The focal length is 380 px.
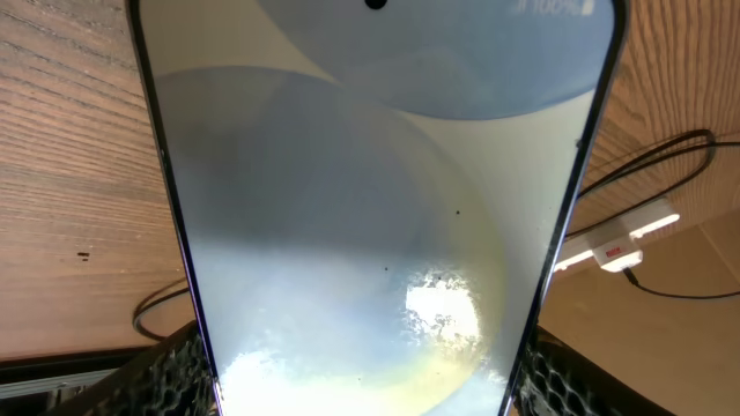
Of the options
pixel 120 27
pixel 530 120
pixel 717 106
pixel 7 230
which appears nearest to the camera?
pixel 530 120

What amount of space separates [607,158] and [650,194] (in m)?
0.196

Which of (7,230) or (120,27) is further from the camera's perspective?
(7,230)

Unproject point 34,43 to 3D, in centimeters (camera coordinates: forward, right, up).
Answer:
(10.6, -9.7, 4.7)

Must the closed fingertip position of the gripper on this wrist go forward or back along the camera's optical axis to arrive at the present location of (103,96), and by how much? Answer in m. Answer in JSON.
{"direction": "forward", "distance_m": 0.032}

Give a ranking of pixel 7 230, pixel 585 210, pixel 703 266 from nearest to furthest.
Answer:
pixel 7 230 < pixel 585 210 < pixel 703 266

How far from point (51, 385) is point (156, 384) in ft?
1.386

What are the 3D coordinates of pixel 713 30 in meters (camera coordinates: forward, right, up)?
(0.189, 0.174, 0.090)

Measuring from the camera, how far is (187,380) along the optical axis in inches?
3.05

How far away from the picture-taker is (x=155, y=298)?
0.972 ft

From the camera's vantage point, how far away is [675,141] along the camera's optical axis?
0.304m

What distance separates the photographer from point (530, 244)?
72 millimetres

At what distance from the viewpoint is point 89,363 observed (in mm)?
376

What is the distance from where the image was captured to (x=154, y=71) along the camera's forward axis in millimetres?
60

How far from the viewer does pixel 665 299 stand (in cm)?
77.4

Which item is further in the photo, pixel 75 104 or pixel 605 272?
pixel 605 272

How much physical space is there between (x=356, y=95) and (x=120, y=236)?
201 mm

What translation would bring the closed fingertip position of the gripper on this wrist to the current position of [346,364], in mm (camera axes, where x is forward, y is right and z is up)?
(-7, -5, -3)

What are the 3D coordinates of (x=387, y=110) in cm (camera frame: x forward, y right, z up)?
(6.2, 0.3, 1.6)

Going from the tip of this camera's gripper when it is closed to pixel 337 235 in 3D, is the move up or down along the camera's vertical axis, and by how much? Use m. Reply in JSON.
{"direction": "up", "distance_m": 0.029}

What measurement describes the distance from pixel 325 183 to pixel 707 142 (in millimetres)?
409

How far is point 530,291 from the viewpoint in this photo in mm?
77

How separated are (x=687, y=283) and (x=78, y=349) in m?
1.006

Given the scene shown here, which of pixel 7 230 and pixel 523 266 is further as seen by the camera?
pixel 7 230

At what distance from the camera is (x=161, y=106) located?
63mm

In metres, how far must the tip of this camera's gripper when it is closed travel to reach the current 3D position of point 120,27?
0.114

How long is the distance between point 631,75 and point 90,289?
361 mm
